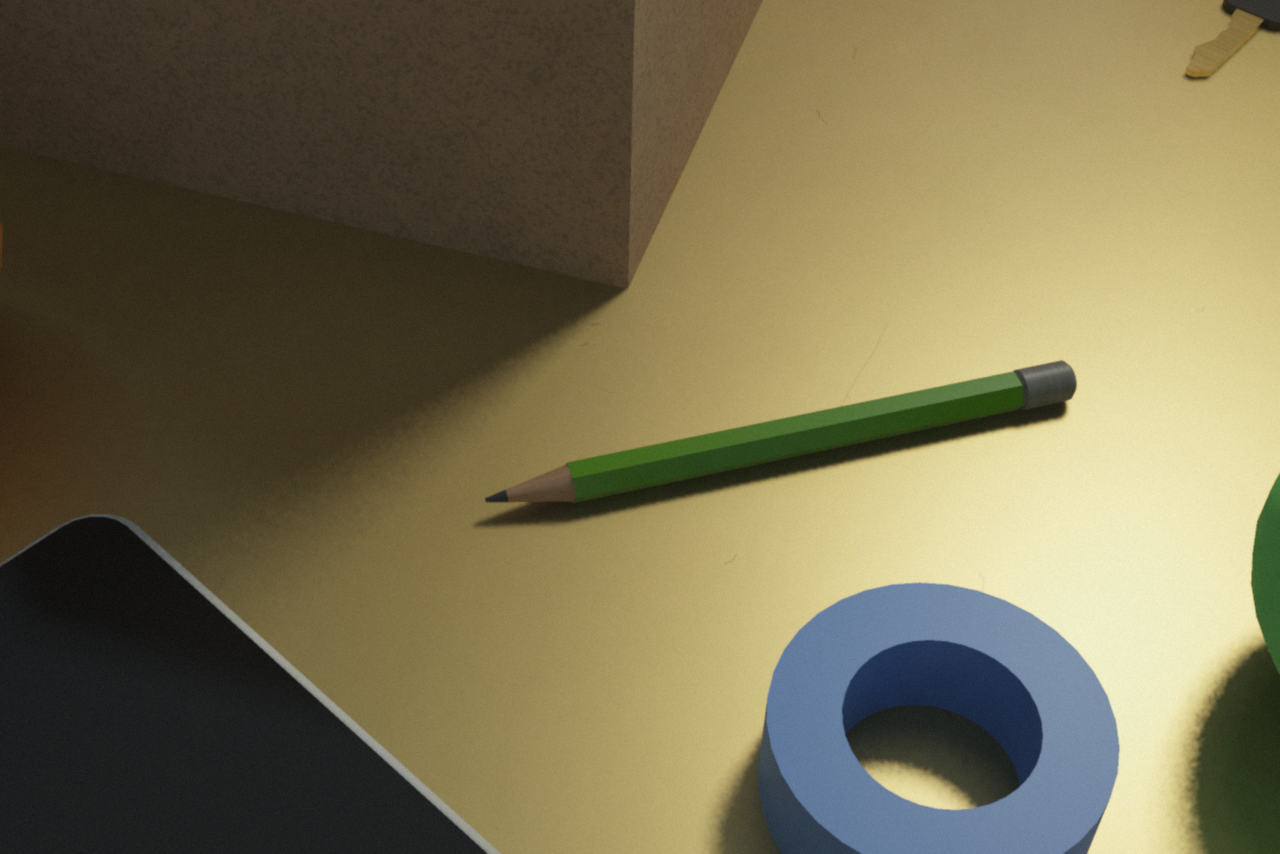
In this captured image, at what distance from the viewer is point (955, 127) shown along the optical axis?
16.42 inches

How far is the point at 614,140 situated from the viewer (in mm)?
348

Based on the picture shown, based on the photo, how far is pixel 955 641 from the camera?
0.29m

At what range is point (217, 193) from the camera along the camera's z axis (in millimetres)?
393

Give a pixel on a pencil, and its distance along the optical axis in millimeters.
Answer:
(797,435), 338 millimeters

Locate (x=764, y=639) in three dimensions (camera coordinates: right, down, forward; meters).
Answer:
(0.022, 0.038, 0.314)

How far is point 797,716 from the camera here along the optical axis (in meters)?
0.28

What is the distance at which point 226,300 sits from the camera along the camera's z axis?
0.37 m

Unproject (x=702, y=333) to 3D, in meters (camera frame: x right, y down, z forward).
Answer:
(0.013, -0.020, 0.367)

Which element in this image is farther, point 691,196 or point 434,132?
point 691,196

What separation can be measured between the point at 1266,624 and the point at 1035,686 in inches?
1.55

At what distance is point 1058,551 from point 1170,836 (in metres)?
0.06

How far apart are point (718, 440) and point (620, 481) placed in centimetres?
2.1

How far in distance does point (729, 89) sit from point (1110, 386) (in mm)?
124

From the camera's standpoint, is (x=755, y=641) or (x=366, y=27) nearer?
(x=755, y=641)

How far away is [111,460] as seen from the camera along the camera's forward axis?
0.34 m

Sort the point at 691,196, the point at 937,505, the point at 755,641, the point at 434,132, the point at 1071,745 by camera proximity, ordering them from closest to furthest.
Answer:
the point at 1071,745, the point at 755,641, the point at 937,505, the point at 434,132, the point at 691,196

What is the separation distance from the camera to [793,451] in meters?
0.34
